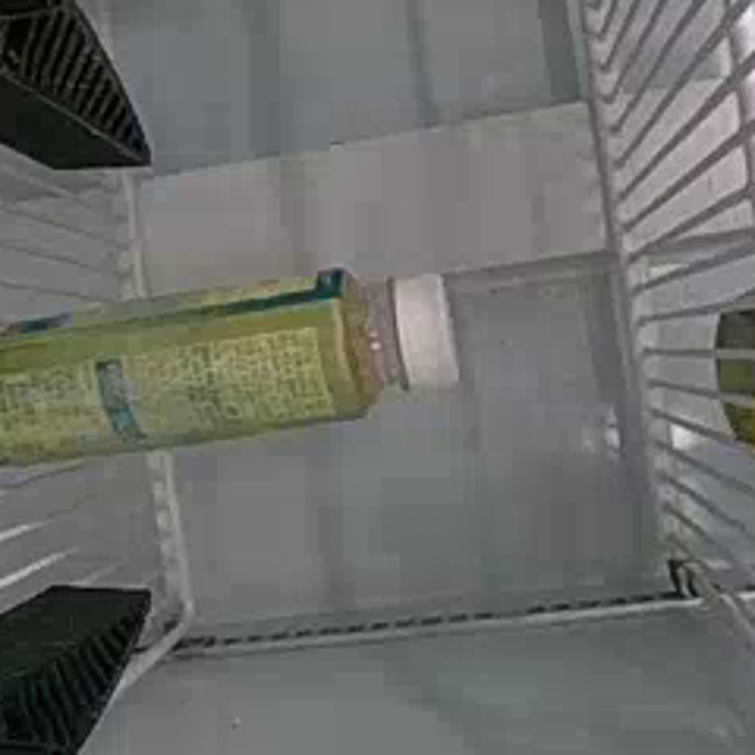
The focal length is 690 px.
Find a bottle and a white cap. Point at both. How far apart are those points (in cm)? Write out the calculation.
Bottle: at (224, 363), depth ≈ 22.9 cm
White cap: at (423, 316), depth ≈ 23.3 cm
Offset in the image plane ≈ 6.8 cm
Depth offset = 23.3 − 22.9 = 0.4 cm
Total distance = √(offset in the image plane² + depth offset²) = √(6.8² + 0.4²) = 6.8 cm
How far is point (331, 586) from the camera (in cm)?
41.5
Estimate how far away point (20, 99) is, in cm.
13.8
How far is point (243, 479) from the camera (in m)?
0.416
